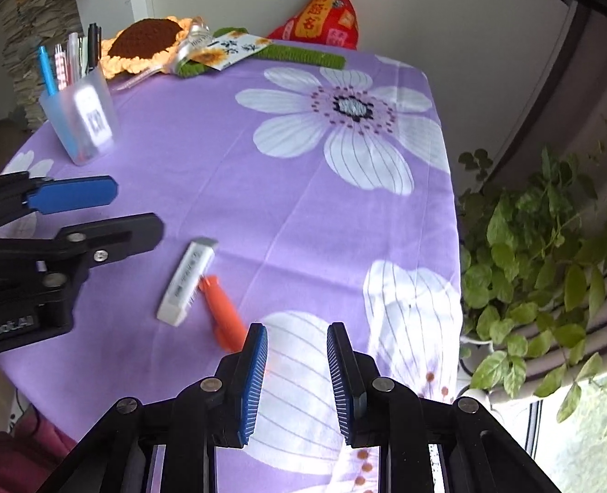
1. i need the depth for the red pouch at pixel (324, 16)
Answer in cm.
40.4
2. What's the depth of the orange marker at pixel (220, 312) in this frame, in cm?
15.7
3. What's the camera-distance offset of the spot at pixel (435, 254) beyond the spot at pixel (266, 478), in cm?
8.1
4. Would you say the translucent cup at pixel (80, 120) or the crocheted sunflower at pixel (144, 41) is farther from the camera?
crocheted sunflower
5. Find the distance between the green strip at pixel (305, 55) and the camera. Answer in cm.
33.9
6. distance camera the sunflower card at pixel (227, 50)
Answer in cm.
31.9
